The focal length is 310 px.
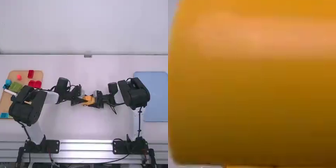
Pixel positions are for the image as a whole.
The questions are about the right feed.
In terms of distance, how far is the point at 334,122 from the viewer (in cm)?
4.1

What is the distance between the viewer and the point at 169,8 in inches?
8.27

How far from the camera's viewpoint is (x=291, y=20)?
4.1 cm

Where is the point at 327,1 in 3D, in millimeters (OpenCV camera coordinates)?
(10, -12, 42)

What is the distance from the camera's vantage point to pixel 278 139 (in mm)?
43

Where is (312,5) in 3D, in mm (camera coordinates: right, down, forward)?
(8, -11, 42)

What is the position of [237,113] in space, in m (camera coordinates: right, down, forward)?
(-0.002, 0.004, 0.043)

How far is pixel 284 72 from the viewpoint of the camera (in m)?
0.040

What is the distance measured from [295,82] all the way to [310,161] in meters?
0.013

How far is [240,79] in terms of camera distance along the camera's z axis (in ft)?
0.135

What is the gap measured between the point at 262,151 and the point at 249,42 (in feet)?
0.051

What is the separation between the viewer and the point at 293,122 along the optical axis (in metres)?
0.042

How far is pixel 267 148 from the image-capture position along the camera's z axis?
4.4cm

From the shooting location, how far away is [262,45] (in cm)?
4.0
